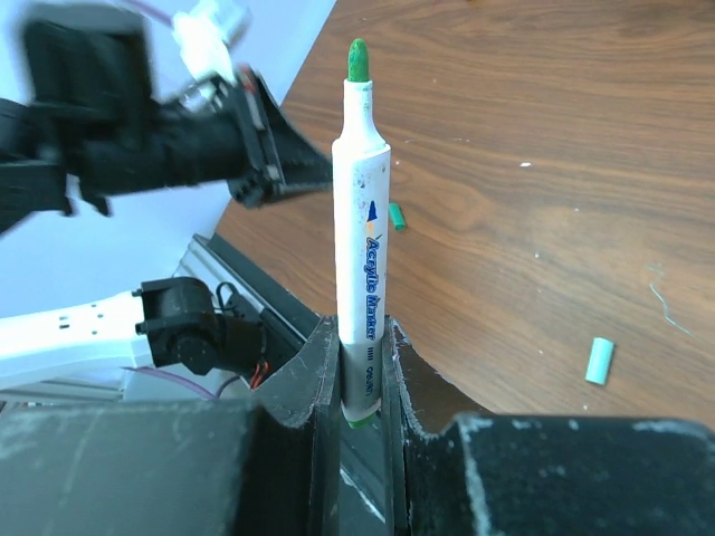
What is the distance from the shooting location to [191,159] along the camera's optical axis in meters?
0.320

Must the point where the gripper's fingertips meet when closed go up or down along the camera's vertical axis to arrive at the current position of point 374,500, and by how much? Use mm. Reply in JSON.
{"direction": "down", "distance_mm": 177}

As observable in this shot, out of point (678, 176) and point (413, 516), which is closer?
point (413, 516)

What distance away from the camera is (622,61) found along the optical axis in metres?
0.360

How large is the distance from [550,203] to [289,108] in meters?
0.464

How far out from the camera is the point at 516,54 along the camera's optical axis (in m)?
0.432

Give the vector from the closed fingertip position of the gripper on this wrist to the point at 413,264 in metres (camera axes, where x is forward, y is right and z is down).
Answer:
(0.286, 0.048, -0.029)

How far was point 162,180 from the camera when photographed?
319 millimetres

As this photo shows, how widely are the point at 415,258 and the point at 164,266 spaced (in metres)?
0.484

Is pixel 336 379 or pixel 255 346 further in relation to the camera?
pixel 255 346

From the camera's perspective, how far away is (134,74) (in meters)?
0.267

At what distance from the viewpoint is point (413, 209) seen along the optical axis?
0.456m

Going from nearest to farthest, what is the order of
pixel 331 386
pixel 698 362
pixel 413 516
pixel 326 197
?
pixel 413 516 < pixel 331 386 < pixel 698 362 < pixel 326 197

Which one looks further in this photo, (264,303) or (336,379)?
(264,303)

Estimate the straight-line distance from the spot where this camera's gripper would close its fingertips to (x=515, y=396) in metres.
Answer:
0.230

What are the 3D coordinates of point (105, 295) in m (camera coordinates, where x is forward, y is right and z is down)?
(0.689, -0.413, 0.032)

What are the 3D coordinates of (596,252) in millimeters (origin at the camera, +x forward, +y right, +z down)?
(328, 172, -17)

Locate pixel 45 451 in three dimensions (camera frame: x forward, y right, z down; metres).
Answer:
(0.032, -0.024, 0.013)

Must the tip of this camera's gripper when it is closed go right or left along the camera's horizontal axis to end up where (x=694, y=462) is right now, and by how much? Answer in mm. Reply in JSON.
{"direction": "right", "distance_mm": 25}

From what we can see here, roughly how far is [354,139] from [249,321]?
49.8 cm

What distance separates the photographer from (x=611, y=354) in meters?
0.300

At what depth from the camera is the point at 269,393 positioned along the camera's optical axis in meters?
0.084

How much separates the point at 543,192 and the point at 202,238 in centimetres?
56.1

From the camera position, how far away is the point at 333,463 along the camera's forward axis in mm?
87

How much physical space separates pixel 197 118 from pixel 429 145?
243 millimetres

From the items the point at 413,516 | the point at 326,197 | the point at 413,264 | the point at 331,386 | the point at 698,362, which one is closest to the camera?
the point at 413,516

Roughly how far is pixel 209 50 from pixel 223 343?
279mm
